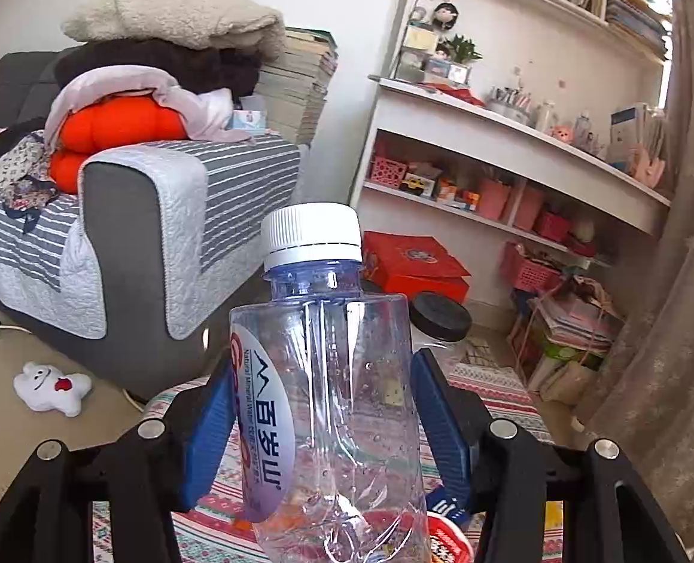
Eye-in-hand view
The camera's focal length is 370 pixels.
Operator: What's the camera depth reading for the red box at (413, 266), in inches? Leave out the unit.
Robot: 40.1
Operator: So how far away from us is the surface at (327, 142) in this picture, in inches? Leave out the unit.
Robot: 46.5
Operator: Estimate depth: the surface at (48, 337). Report lengths in inches. Leave out the unit.
Robot: 25.5
Operator: The red instant-noodle cup at (446, 547) vs the grey sofa at (126, 230): is the first one nearer the camera? (yes/no)
Robot: Yes.
Operator: distance camera the surface at (246, 36)
Report lengths in inches. Leave out the unit.
Robot: 26.5
Operator: How far back from the lens is the surface at (503, 247), in inches? Leave out the unit.
Robot: 51.2
Operator: How far is the grey sofa at (126, 230) located from the red instant-noodle cup at (446, 547), in inches? Leave out the unit.
Robot: 22.8
